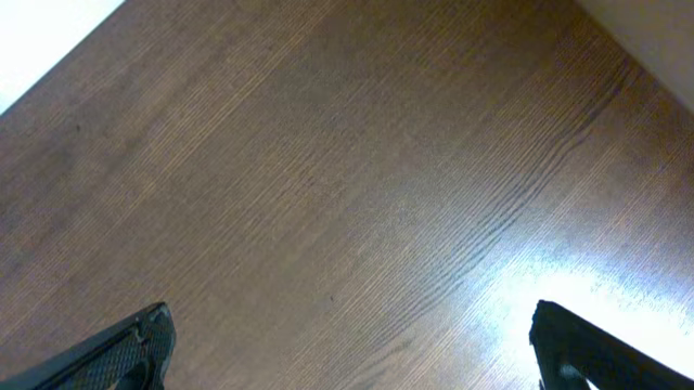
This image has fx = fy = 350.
camera to pixel (229,57) distance pls
13in
Determine whether pixel (464,132) is positioned at a distance of less than 6in from the camera.
no
camera to pixel (229,88) distance pls
13in
